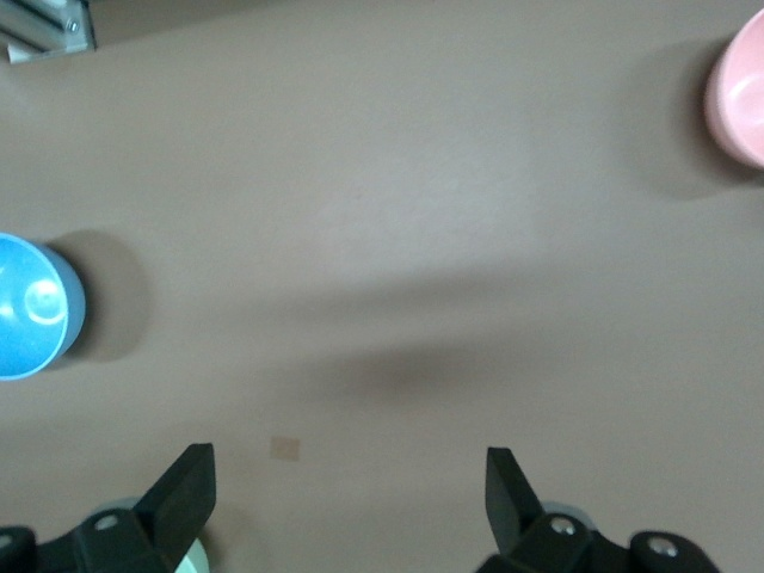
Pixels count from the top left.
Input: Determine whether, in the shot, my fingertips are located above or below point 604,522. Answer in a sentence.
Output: In the shot, the fingertips are above point 604,522.
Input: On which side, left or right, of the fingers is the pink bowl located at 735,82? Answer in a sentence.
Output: For alignment with the pink bowl located at 735,82, the direction of travel is right.
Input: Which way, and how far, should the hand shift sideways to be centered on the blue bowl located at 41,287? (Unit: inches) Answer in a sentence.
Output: I need to move sideways to line up with the blue bowl located at 41,287, and the move is 13.0in to the left.
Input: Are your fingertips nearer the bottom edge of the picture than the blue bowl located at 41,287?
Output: Yes.
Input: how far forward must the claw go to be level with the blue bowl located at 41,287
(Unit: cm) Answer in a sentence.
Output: The fingertips would draw level with the blue bowl located at 41,287 after a forward move of 30.3cm.
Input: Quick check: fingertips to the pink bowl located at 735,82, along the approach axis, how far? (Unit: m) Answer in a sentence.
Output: Measured along the approach axis, the fingertips are short of the pink bowl located at 735,82 by 0.238m.
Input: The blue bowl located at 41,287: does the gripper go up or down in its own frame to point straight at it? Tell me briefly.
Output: It's up in the gripper's frame.
